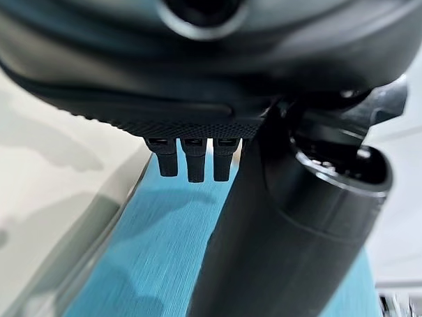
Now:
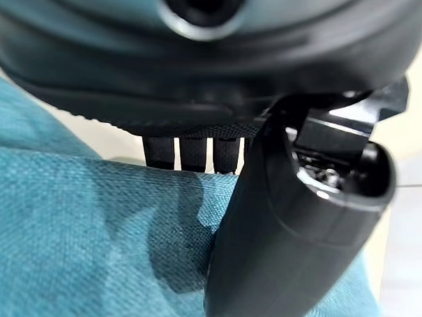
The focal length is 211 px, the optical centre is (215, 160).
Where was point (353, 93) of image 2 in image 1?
on the gripper
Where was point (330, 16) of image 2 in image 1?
on the gripper
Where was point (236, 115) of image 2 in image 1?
on the gripper
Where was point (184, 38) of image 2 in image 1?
on the gripper
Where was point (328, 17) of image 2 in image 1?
on the gripper
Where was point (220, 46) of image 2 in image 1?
on the gripper
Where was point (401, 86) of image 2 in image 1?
on the gripper
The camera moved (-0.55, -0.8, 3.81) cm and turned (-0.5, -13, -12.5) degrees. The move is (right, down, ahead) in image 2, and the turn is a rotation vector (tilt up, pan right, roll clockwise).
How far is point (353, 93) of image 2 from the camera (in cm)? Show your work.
Same point in image 1: it moves with the camera, so can't triangulate
Estimated depth ≈ 6.6 cm
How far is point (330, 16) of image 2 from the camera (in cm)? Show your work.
Same point in image 1: it moves with the camera, so can't triangulate
Estimated depth ≈ 4.6 cm
